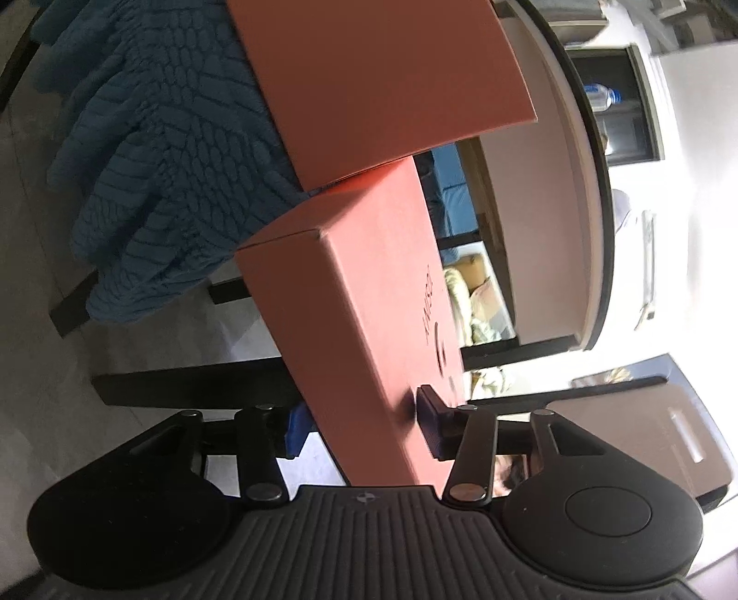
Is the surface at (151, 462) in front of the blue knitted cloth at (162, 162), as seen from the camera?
Yes.

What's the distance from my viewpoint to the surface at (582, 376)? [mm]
2315 mm.

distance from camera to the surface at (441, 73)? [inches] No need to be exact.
5 in.

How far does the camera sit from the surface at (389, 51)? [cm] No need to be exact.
12 cm.

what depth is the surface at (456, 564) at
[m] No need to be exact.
0.04 m.

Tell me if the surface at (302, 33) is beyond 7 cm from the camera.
Yes.

